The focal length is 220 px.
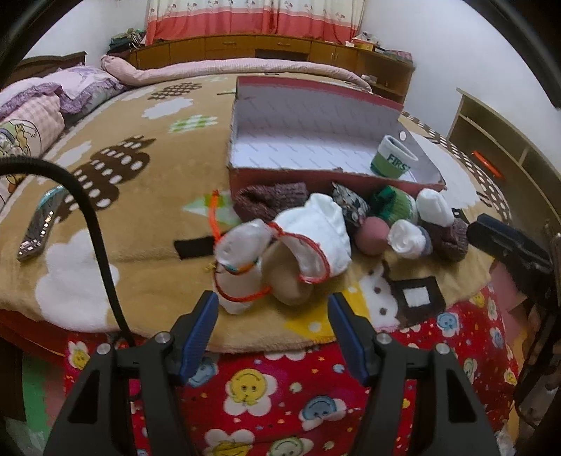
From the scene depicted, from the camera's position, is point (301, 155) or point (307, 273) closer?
point (307, 273)

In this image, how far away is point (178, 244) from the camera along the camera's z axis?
7.65 inches

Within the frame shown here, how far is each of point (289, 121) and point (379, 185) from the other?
186 millimetres

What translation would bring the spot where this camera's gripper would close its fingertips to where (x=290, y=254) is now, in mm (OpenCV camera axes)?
(14, -24, 23)

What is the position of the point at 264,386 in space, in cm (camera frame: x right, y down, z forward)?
(-0.5, 10.6, 12.9)

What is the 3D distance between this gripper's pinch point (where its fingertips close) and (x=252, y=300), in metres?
0.03

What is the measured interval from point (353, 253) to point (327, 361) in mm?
106

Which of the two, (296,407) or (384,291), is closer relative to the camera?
(296,407)

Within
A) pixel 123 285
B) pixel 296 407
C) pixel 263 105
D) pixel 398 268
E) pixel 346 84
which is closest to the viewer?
pixel 296 407

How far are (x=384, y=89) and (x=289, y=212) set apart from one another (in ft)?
8.09

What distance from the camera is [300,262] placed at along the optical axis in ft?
0.46

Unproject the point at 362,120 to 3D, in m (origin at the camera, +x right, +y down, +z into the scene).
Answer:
(0.153, -0.201, 0.300)

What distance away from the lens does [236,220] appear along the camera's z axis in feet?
0.68

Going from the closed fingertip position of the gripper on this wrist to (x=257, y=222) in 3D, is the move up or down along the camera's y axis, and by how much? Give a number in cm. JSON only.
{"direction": "up", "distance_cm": 4.5}

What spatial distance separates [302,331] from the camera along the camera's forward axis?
15.3cm

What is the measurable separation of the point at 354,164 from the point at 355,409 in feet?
0.96

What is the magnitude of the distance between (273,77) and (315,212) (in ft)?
0.71

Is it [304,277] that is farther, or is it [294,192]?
[294,192]

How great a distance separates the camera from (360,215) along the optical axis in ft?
0.59

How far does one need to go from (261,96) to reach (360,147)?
0.586ft

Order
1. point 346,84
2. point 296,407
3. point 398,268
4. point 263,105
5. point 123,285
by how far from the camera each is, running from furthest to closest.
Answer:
point 346,84 → point 263,105 → point 398,268 → point 123,285 → point 296,407

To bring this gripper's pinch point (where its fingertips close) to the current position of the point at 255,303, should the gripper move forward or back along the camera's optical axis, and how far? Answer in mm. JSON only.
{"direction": "forward", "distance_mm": 32}

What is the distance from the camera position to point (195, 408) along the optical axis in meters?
0.11

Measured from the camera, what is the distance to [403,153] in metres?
0.23

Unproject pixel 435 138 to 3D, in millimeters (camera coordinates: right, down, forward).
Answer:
(525, -324, 481)

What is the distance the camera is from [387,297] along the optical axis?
176mm

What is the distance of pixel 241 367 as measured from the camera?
14.1cm
